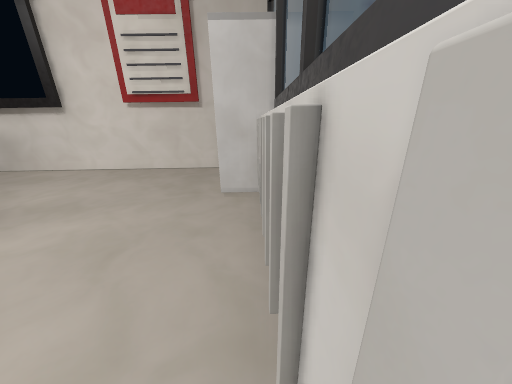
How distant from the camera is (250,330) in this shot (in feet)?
2.279

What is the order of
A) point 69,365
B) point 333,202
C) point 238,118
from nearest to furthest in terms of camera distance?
1. point 333,202
2. point 69,365
3. point 238,118

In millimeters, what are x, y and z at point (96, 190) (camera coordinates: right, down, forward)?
(-1727, -16, 2163)

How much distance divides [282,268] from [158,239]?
3.930ft

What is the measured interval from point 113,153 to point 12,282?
2.603m

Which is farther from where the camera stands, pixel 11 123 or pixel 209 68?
pixel 11 123

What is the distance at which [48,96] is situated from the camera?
2.704m

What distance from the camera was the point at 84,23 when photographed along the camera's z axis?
8.277 ft

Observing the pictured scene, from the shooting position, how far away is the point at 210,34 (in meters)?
1.591

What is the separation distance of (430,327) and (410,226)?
0.063 feet

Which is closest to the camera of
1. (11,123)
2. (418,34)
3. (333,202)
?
(418,34)

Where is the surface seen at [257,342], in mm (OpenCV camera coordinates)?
(5, 495, 657)

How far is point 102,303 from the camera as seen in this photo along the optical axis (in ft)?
2.649

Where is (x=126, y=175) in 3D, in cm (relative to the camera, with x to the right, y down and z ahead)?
(-178.8, -22.8, 275.8)

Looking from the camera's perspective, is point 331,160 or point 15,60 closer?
point 331,160

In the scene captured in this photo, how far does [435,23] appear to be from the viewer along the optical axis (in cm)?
6.9

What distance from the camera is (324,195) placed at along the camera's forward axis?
0.181m

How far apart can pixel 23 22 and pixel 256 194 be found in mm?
3547

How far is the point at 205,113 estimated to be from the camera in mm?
2900

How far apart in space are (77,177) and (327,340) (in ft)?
11.617

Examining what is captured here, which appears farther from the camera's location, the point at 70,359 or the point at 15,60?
the point at 15,60

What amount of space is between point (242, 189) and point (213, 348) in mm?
1488

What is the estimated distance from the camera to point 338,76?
147mm
